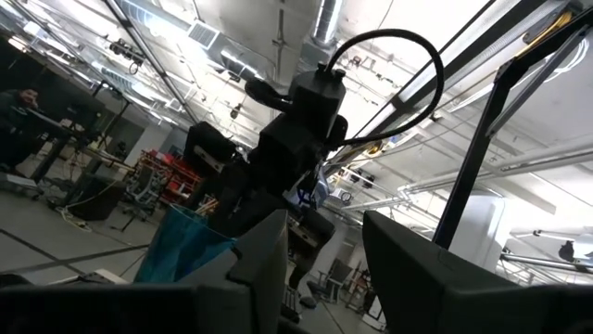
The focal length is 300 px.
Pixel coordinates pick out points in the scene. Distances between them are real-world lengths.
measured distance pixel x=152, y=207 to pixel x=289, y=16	3.95 m.
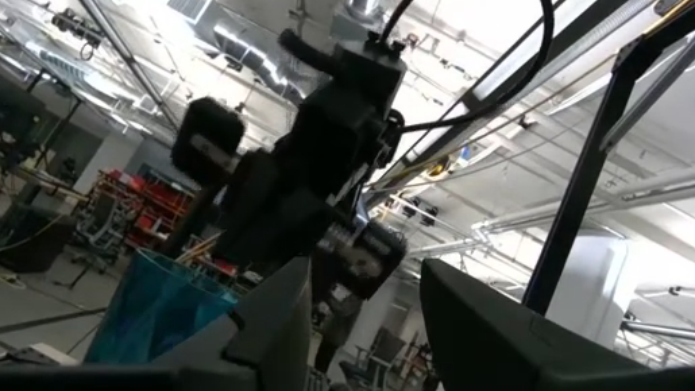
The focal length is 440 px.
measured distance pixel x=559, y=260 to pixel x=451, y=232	4.73 m.
